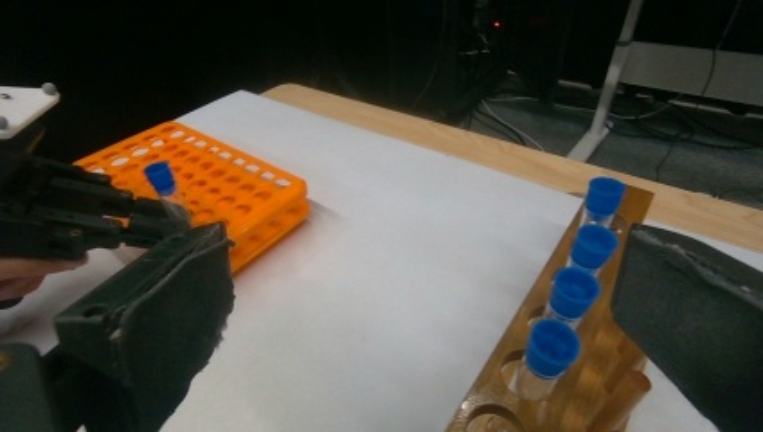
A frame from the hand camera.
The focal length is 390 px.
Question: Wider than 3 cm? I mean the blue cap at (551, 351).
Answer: no

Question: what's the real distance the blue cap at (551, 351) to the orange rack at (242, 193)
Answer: 28.7 cm

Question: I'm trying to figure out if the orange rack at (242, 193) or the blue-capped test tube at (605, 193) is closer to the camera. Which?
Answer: the blue-capped test tube

